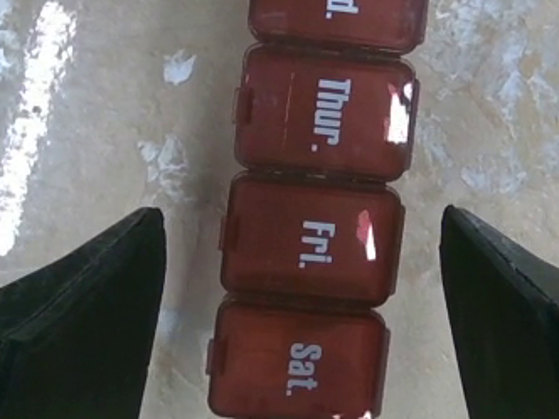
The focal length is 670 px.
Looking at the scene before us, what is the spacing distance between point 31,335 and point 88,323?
1.9cm

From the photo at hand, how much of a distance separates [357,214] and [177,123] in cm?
7.3

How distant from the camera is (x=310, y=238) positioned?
0.149 metres

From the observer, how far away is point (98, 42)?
0.192 m

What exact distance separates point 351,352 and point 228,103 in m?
0.085

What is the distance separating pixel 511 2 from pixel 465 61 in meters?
0.024

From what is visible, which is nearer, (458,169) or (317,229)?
(317,229)

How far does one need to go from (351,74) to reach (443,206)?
7.9cm

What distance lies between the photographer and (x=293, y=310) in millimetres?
152

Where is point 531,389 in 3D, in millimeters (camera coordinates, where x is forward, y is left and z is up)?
(91, -34, -24)

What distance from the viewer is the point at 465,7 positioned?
7.87 inches

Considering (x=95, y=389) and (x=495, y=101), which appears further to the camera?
(x=495, y=101)

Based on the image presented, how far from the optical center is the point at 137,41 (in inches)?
7.59

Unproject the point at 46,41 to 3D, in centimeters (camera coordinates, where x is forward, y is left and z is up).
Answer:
(19.0, 6.7, 4.9)

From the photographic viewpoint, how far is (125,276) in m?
0.118

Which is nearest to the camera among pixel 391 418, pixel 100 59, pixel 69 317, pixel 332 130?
pixel 69 317

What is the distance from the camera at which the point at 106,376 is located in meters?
0.109

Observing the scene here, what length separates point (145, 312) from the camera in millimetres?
133

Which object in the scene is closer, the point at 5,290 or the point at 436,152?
the point at 5,290

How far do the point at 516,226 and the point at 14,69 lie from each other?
0.162m

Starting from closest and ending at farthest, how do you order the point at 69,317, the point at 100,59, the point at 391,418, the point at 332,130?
the point at 69,317 → the point at 332,130 → the point at 100,59 → the point at 391,418

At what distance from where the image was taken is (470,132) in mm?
207

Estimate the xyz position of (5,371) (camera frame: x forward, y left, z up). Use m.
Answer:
(0.074, 0.029, -0.017)
